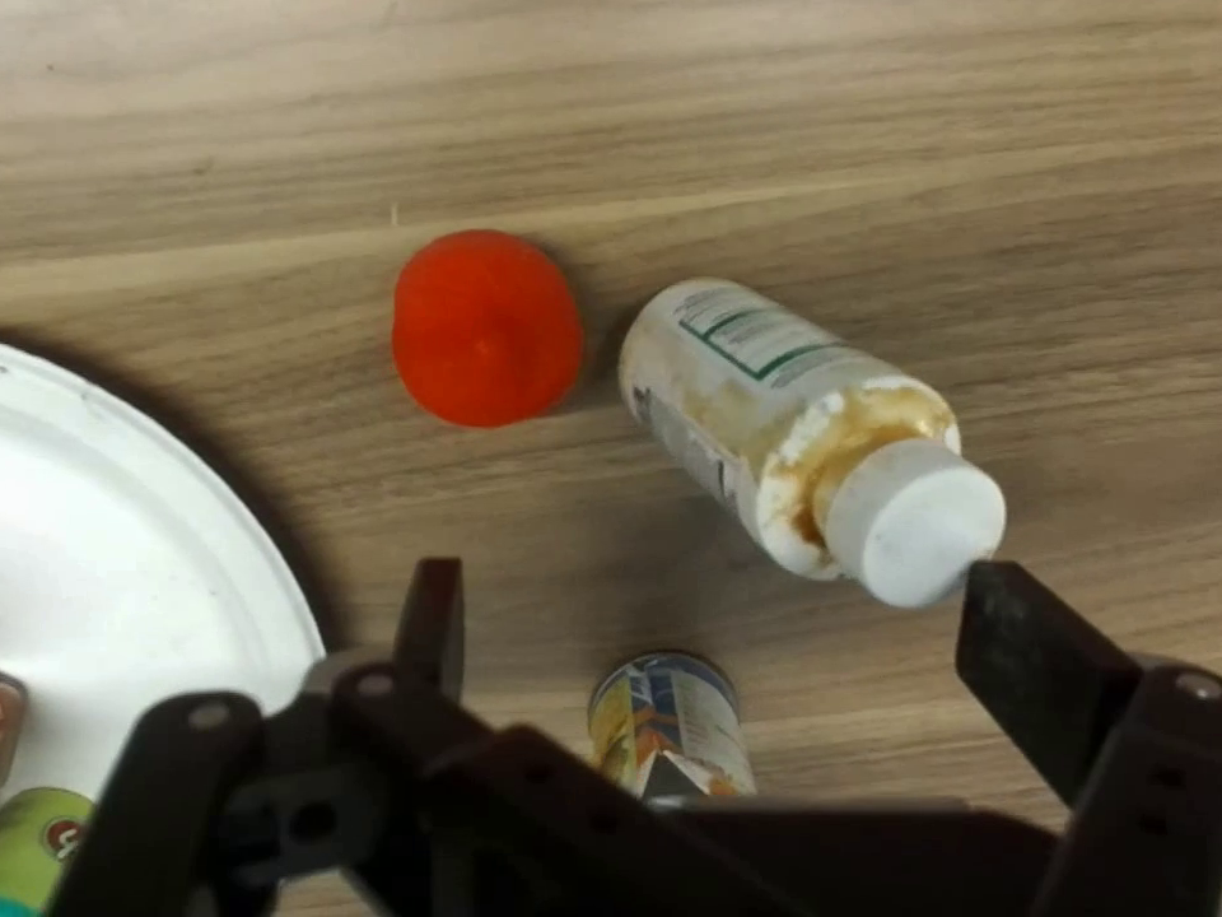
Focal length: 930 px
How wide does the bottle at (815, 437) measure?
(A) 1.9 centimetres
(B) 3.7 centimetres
B

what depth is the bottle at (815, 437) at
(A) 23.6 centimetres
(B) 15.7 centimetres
B

